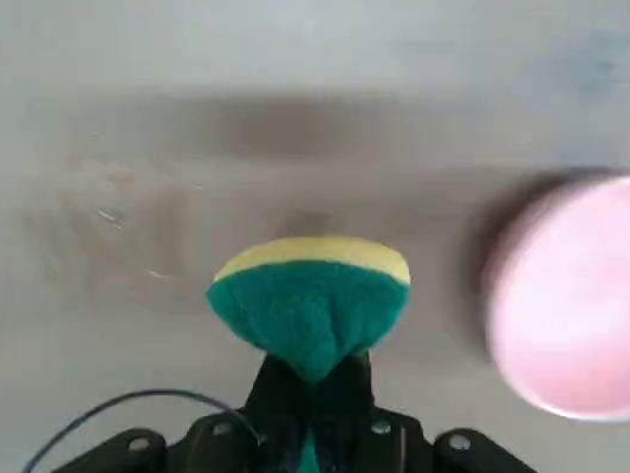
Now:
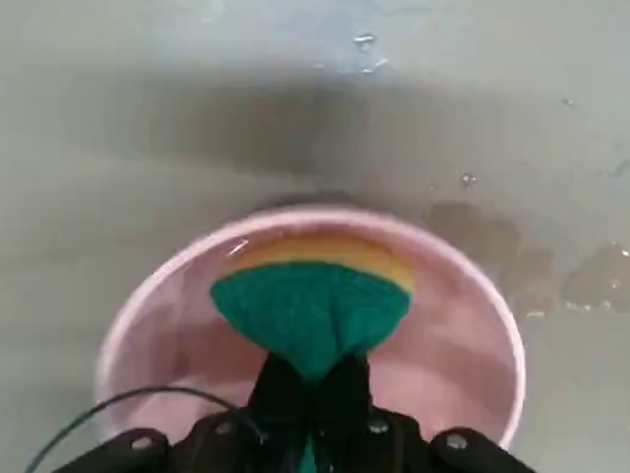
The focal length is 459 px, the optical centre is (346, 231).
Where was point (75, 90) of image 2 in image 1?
[415, 121]
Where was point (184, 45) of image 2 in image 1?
[489, 82]
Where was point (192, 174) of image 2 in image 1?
[486, 170]
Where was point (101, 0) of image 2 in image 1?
[438, 59]
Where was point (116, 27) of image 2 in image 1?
[446, 76]
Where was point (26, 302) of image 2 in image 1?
hidden
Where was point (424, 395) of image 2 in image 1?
out of view
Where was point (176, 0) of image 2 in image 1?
[486, 52]
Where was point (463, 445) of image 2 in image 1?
on the gripper
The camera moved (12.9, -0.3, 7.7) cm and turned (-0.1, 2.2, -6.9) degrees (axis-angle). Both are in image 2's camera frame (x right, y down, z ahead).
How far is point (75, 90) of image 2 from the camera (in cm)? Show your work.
In image 1: (415, 121)
Lens distortion: small
Without the rotation = (415, 121) rotated by (0.1, -2.2, 6.9) degrees = (410, 129)
Parallax in x = 410 - 75 = 335 px
Pixels from centre = 410 - 346 = 64 px
Depth = (focal length * move right - pixels from centre * move ahead) / parallax = (459 * 12.9 - 64 * 7.7) / 335 = (5921.1 - 492.8) / 335 = 5428.3 / 335 = 16.2 cm
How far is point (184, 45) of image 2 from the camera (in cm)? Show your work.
In image 1: (489, 82)
Lens distortion: small
Without the rotation = (489, 82) rotated by (0.1, -2.2, 6.9) degrees = (487, 100)
Parallax in x = 487 - 184 = 303 px
Pixels from centre = 487 - 346 = 141 px
Depth = (focal length * move right - pixels from centre * move ahead) / parallax = (459 * 12.9 - 141 * 7.7) / 303 = (5921.1 - 1085.7) / 303 = 4835.4 / 303 = 16.0 cm
